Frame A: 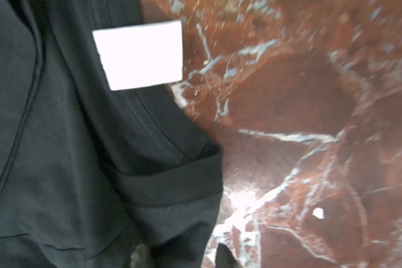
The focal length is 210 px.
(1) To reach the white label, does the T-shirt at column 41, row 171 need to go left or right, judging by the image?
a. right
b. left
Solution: a
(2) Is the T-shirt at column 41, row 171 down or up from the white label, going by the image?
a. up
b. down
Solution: b
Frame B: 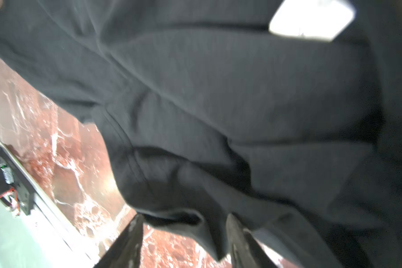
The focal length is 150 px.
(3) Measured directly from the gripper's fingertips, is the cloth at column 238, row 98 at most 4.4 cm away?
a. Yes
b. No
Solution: b
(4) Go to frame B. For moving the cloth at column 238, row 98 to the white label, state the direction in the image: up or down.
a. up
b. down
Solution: a
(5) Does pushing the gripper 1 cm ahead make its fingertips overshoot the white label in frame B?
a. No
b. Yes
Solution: a
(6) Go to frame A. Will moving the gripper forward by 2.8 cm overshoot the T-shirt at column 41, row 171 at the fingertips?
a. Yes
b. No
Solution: b
